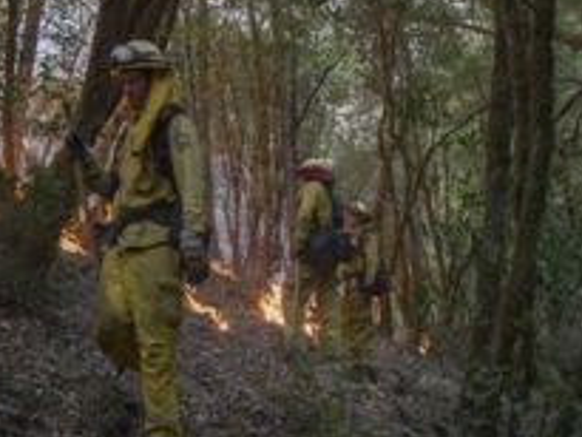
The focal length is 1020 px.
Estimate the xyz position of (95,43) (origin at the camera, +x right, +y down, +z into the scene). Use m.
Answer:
(-1.21, -1.07, 6.43)

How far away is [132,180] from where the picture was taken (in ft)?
16.9

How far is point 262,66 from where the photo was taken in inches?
663

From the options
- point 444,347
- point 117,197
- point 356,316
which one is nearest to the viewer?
point 117,197

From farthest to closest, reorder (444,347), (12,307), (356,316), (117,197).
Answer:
(356,316) → (444,347) → (12,307) → (117,197)

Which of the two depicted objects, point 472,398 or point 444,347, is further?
point 444,347

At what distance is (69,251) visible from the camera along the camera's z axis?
37.1ft

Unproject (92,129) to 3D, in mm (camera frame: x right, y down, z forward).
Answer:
(-1226, -546, 6389)

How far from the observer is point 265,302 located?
16879mm

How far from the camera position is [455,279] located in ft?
27.4

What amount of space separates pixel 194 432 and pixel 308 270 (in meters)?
3.91

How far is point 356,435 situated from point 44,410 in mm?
1657

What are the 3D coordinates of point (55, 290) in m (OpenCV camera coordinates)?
(-1.69, 0.53, 7.37)

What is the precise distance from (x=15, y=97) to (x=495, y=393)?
430cm

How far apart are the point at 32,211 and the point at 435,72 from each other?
1052cm

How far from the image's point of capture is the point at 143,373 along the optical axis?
484cm

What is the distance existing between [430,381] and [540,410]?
2.73m

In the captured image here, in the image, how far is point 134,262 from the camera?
501cm

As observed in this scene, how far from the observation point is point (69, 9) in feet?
35.7

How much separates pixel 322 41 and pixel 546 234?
11.6 metres

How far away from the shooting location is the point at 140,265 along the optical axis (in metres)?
4.99

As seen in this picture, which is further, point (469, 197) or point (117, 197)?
point (469, 197)
